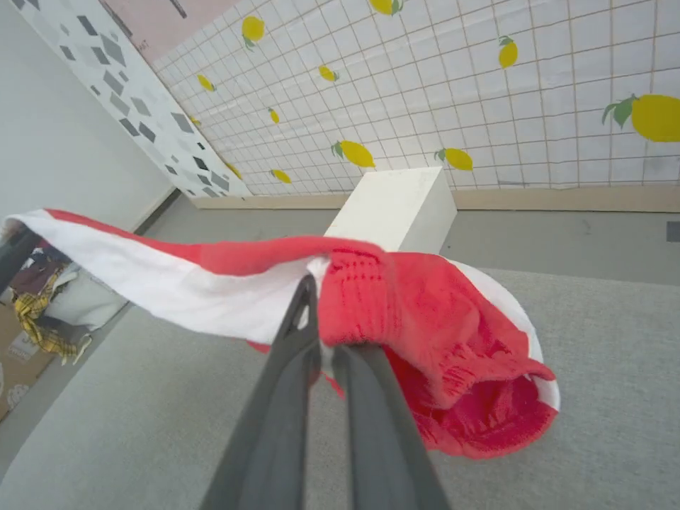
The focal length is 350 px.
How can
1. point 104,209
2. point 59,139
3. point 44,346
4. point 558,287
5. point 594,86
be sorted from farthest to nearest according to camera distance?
point 104,209 → point 59,139 → point 44,346 → point 594,86 → point 558,287

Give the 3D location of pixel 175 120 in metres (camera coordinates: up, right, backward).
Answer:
(0.437, -0.531, -1.089)

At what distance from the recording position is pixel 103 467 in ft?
1.160

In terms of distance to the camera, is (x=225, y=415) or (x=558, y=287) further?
(x=225, y=415)

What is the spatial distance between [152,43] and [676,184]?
3.774ft

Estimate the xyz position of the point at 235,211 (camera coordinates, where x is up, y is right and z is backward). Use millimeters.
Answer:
(177, -425, -1400)

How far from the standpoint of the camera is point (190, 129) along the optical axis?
1091mm

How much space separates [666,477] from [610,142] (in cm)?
54.8

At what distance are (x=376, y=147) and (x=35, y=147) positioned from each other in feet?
4.994

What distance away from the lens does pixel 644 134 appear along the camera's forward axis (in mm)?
532

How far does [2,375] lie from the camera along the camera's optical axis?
48.45 inches

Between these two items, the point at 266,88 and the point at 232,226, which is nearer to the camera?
the point at 266,88

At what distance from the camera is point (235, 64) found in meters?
0.801

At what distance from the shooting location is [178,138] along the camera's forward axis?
46.10 inches

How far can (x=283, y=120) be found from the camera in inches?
34.64

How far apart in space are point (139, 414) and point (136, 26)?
3.130 feet

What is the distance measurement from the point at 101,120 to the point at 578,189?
1.863m

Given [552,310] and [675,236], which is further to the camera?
[675,236]

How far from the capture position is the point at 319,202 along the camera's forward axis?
1.084 m

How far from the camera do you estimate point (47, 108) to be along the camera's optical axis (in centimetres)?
139.2

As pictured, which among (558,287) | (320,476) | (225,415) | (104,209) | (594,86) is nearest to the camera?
(320,476)

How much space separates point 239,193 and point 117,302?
66.1 centimetres

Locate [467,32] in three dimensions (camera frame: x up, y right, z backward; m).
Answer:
(0.339, 0.194, -0.542)
